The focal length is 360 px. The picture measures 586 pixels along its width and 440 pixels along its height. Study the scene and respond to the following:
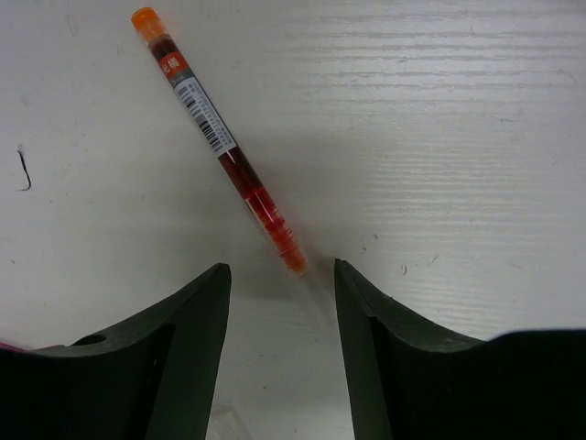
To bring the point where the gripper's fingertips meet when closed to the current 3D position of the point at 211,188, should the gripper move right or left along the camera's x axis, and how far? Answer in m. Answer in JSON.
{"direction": "left", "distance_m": 0.029}

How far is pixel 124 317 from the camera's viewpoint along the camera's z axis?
0.552 feet

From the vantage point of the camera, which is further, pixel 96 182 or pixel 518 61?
pixel 96 182

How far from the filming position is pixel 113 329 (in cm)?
8.2

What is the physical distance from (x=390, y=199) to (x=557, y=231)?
6.5 centimetres

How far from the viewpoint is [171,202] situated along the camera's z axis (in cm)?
15.1

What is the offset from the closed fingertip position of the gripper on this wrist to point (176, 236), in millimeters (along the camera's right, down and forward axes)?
(-46, -13, 6)

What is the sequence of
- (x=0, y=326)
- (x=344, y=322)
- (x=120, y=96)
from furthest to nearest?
1. (x=0, y=326)
2. (x=120, y=96)
3. (x=344, y=322)

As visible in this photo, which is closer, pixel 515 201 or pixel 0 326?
pixel 515 201

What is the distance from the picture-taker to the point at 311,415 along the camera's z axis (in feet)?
0.565

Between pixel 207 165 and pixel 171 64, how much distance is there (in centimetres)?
3.9

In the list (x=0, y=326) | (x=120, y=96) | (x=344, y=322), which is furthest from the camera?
(x=0, y=326)

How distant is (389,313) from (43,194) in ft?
0.500

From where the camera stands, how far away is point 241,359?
0.168 metres

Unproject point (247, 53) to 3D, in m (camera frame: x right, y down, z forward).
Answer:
(-0.017, -0.062, 0.133)

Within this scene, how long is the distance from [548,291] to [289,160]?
0.117 m

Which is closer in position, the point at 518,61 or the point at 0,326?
the point at 518,61

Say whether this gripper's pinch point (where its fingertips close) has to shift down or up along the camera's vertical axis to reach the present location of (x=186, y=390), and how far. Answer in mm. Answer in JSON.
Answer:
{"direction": "down", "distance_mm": 22}

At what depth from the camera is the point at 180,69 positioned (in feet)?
0.434

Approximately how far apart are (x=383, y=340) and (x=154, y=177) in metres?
0.116

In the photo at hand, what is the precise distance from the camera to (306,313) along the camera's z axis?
15.8 centimetres

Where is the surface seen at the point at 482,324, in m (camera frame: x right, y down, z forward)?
(0.079, 0.043, 0.152)

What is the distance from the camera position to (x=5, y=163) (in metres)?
0.154

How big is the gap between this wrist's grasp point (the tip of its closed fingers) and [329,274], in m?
0.020

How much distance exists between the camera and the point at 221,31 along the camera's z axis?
132mm

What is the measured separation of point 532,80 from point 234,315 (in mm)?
148

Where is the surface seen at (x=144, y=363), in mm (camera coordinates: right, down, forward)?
(-27, 25, 65)
